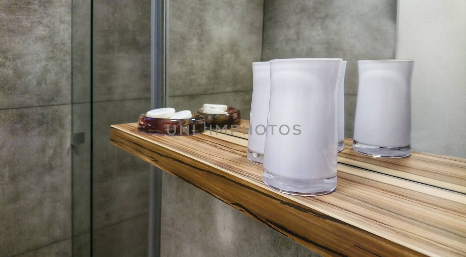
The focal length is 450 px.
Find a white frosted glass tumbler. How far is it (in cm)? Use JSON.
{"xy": [302, 126], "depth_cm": 42.4}
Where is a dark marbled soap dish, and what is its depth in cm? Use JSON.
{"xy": [171, 125], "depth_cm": 66.4}
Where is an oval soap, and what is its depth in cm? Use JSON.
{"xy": [160, 113], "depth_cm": 67.2}
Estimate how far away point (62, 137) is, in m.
0.930
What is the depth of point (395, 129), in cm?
51.7
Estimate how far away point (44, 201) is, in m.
0.924
